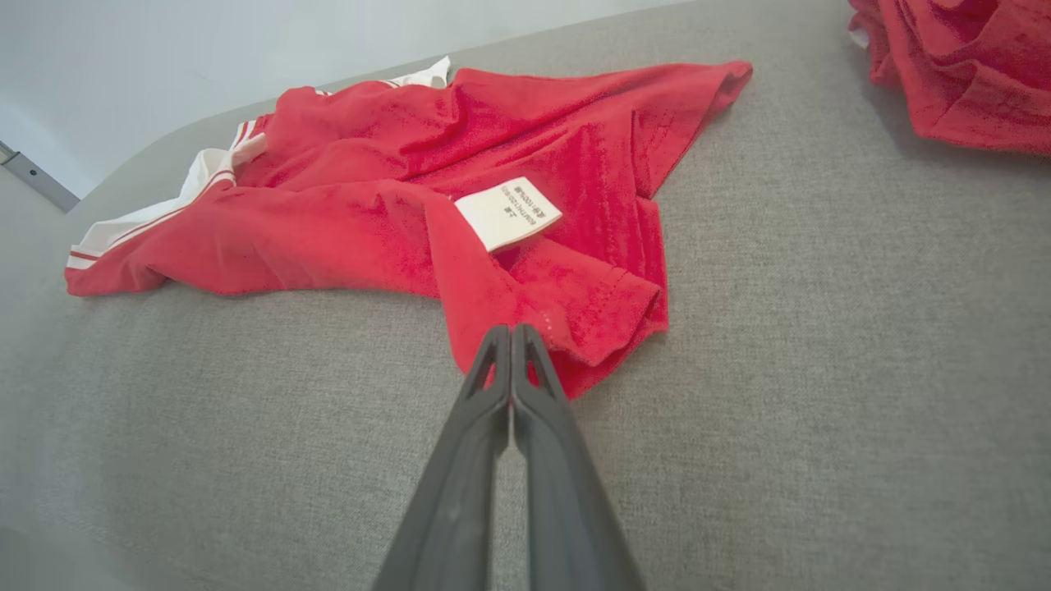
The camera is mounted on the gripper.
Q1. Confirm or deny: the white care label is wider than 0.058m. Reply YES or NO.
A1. NO.

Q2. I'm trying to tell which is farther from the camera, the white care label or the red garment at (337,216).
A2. The red garment is further.

